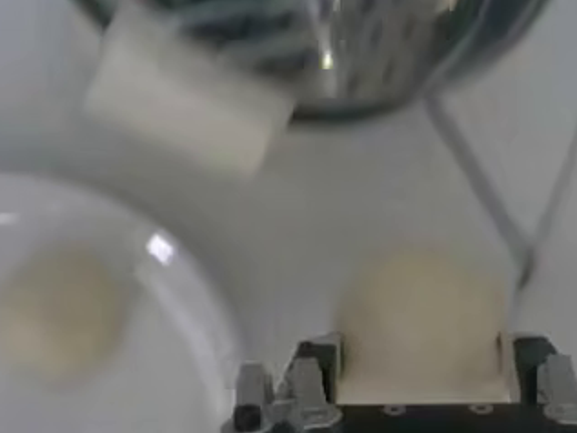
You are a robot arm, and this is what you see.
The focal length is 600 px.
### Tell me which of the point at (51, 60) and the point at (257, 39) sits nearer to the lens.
point at (257, 39)

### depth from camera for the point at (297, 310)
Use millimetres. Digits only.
495

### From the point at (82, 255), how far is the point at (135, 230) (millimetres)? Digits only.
38

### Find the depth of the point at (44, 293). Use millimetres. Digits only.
441

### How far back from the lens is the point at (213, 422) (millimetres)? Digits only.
469

